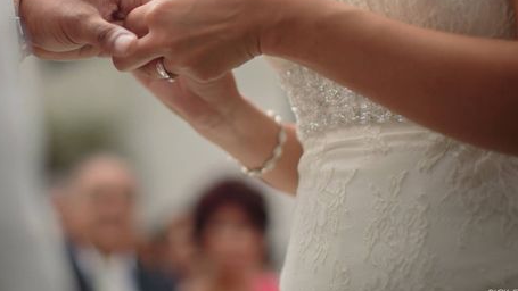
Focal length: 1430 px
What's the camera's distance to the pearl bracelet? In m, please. Roughly 1.24 meters.
